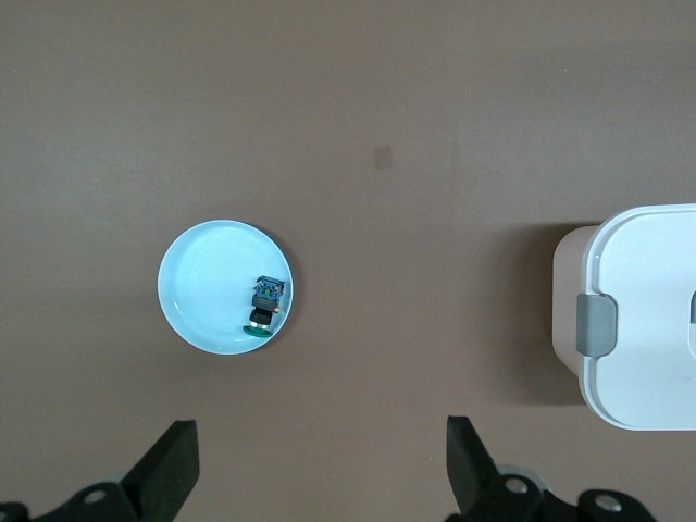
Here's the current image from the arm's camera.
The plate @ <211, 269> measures 0.183 m across.
